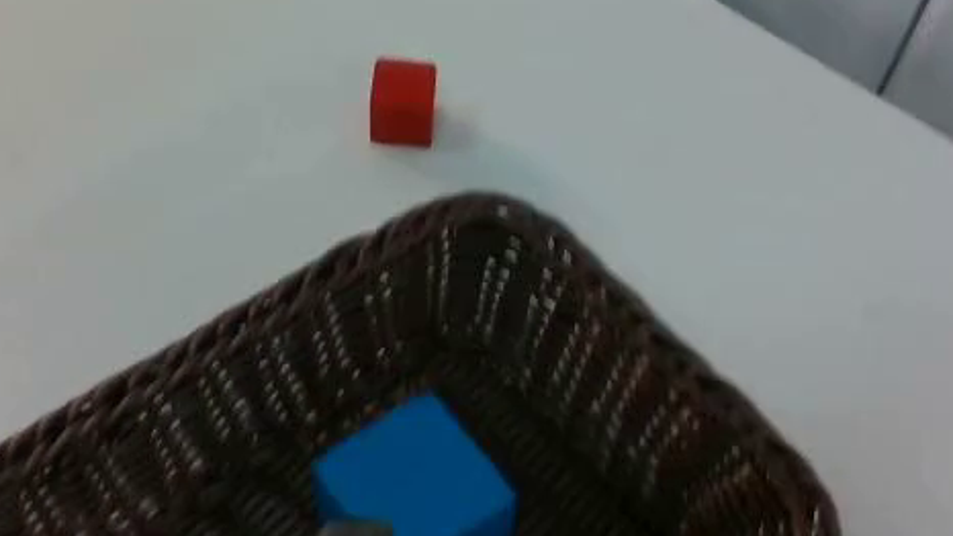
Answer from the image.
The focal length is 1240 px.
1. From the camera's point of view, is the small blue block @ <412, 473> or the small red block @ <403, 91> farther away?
the small red block
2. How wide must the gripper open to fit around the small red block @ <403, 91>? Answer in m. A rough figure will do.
0.03 meters
